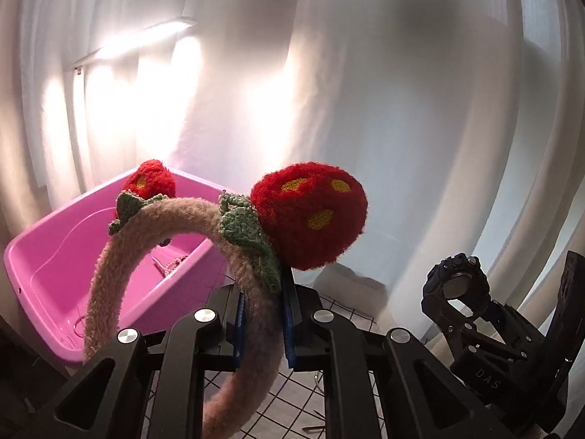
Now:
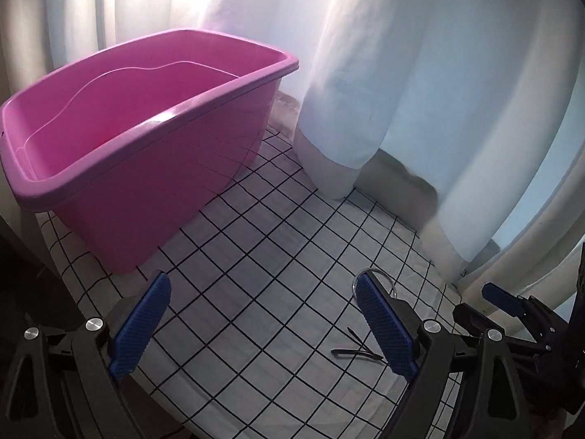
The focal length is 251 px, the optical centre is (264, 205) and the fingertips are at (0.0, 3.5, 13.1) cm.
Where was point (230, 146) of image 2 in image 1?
[199, 288]
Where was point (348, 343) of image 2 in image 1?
[316, 421]
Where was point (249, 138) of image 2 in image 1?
[212, 278]
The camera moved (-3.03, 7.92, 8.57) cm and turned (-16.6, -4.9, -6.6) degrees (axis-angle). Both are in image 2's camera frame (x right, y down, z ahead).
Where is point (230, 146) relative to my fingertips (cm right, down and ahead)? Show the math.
In image 1: (199, 288)
Lens distortion: too large to triangulate
Estimated depth ~ 30.5 cm
Right of the camera = (x - centre x) * depth / focal length = (230 - 264) * 30.5 / 251 = -4.1 cm
Down from the camera = (y - centre y) * depth / focal length = (146 - 205) * 30.5 / 251 = -7.2 cm
Offset = (right, down, depth) - fingertips = (-4.1, -7.2, 30.5) - (0.0, 3.5, 13.1) = (-4.1, -10.7, 17.4) cm
Between the fingers? no
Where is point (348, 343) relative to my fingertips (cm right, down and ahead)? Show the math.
In image 1: (316, 421)
Lens distortion: too large to triangulate
Estimated depth ~ 25.9 cm
Right of the camera ~ 10.3 cm
Down from the camera ~ 16.7 cm
Offset = (right, down, depth) - fingertips = (10.3, 16.7, 25.9) - (0.0, 3.5, 13.1) = (10.3, 13.2, 12.8) cm
Between the fingers? no
